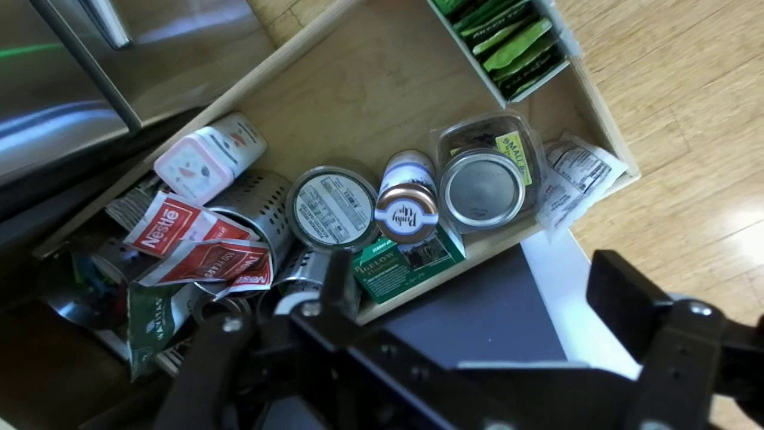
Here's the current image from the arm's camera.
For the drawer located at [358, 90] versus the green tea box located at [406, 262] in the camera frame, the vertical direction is up.
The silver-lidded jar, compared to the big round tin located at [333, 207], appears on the right side in the image.
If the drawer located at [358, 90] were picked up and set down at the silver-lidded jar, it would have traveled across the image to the right.
